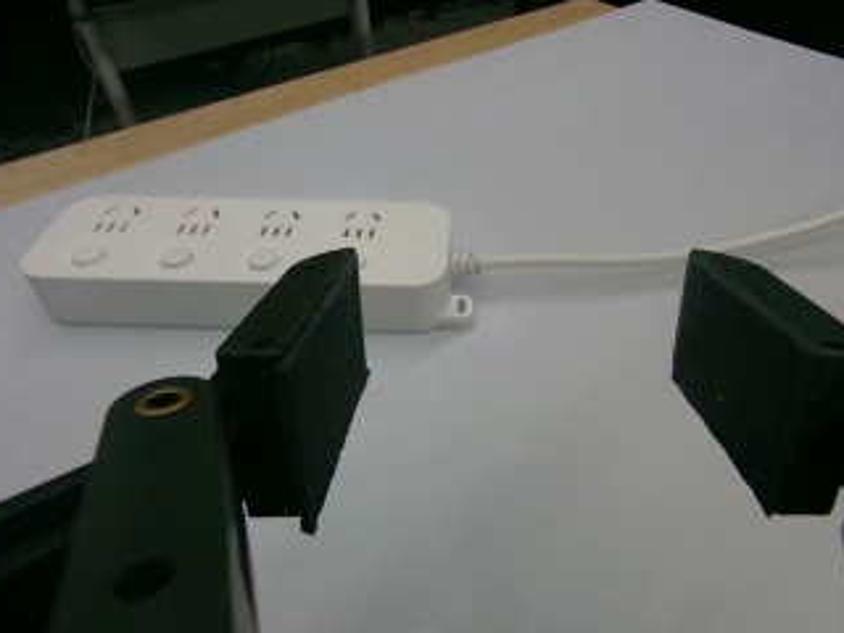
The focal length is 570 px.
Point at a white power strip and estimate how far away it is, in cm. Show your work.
Pixel: (241, 259)
Endpoints: (22, 258), (454, 268)
Apparent span = √((454 - 22)² + (268 - 258)²) = 432 px
Actual span ≈ 20.6 cm
Depth = focal length × actual span / apparent span = 570 × 20.6 / 432 = 27.2 cm
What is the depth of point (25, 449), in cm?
23.2
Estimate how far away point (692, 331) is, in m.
0.103
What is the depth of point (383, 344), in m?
0.278
